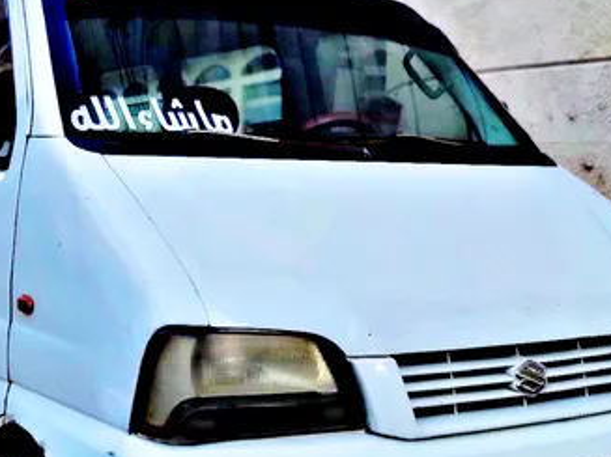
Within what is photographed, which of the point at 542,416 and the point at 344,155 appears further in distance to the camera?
the point at 344,155

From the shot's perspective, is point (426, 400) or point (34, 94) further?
point (34, 94)

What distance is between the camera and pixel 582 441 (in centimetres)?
233

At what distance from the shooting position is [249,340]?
208cm

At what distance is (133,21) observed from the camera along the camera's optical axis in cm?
289

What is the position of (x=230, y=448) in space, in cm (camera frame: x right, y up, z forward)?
(-15, -43, 203)

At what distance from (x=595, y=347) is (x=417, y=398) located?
536mm

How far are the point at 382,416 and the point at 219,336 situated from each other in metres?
0.37

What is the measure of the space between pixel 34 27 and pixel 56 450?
3.75ft

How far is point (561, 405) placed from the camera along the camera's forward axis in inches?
92.8

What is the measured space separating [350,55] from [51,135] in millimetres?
1221

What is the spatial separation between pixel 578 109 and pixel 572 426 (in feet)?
10.5

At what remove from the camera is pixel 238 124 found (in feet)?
9.25

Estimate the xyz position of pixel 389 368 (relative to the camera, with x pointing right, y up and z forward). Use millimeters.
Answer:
(171, -285, 2137)

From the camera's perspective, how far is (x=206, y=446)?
2.03 meters

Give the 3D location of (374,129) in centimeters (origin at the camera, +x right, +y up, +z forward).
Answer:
(21, 30, 311)

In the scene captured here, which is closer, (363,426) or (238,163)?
(363,426)

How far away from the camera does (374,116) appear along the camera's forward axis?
3199 mm

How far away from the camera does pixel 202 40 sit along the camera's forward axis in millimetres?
3051

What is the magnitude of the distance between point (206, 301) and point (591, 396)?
3.15ft

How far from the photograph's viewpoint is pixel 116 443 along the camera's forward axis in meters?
2.08
